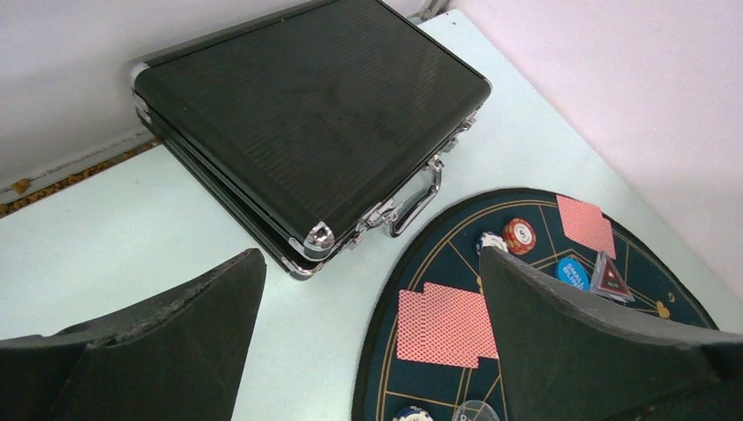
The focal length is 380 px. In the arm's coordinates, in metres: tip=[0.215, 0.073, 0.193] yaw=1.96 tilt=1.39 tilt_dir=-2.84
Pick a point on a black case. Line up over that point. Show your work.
Black case: at (305, 105)
Where the gripper would land: (278, 334)
Gap right in the picture ≈ -0.012 m (measured parallel to the ground, though from here the point appears right of the landing spot)
Gap up in the picture ≈ 0.169 m
Picture right, in the arm's axes = (cos(yaw), sin(yaw)) = (cos(1.96), sin(1.96)) = (-0.379, 0.925)
Picture up, in the arm's axes = (-sin(yaw), cos(yaw)) = (-0.925, -0.379)
Move = gap right × picture right + gap up × picture up = -0.012 × (-0.379, 0.925) + 0.169 × (-0.925, -0.379) = (-0.152, -0.075) m
Goal = tip + move = (0.215, 0.073) + (-0.152, -0.075) = (0.063, -0.002) m
Length of the move = √((-0.152)² + (-0.075)²) = 0.169 m
Lined up before moving (within 0.02 m)? 0.169 ≥ 0.02, so no
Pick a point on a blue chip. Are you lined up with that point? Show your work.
Blue chip: at (571, 274)
Where the gripper would land: (278, 334)
Gap right in the picture ≈ 0.346 m
Gap up in the picture ≈ 0.092 m
Picture right, in the arm's axes = (cos(yaw), sin(yaw)) = (cos(1.96), sin(1.96)) = (-0.379, 0.925)
Picture up, in the arm's axes = (-sin(yaw), cos(yaw)) = (-0.925, -0.379)
Move = gap right × picture right + gap up × picture up = 0.346 × (-0.379, 0.925) + 0.092 × (-0.925, -0.379) = (-0.216, 0.285) m
Goal = tip + move = (0.215, 0.073) + (-0.216, 0.285) = (-0.001, 0.358) m
Length of the move = √((-0.216)² + 0.285²) = 0.358 m
Lined up (within 0.02 m)? 0.358 ≥ 0.02, so no
